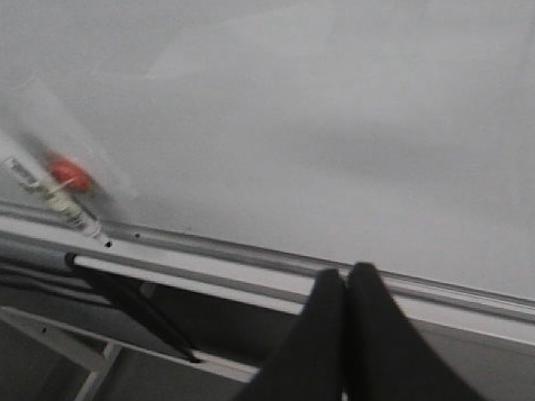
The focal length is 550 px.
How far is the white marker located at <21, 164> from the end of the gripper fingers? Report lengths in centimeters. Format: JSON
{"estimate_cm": 28.8}
